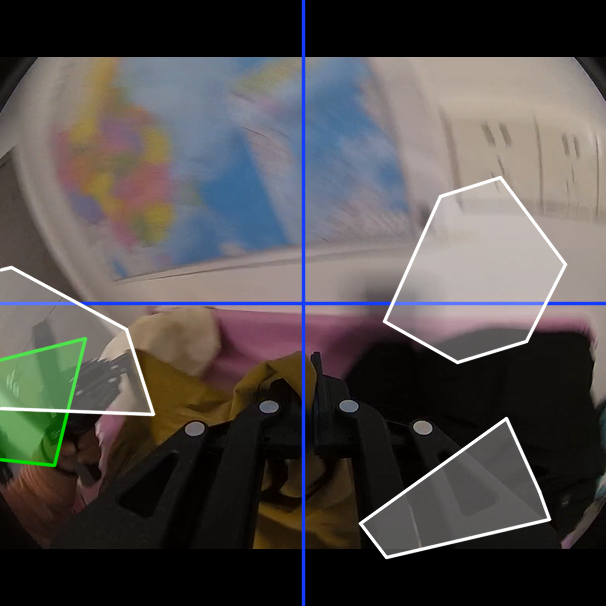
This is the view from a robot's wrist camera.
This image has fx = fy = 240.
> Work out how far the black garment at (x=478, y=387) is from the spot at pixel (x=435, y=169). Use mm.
188 mm
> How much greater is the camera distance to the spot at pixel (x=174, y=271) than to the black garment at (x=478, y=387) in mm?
226 mm
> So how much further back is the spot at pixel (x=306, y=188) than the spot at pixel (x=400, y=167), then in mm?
45 mm
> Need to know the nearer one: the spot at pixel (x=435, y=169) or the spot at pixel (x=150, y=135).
the spot at pixel (x=435, y=169)
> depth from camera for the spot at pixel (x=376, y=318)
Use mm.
284 mm
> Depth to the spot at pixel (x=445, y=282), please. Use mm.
212 mm
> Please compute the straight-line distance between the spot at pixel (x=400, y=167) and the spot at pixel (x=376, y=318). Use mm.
180 mm
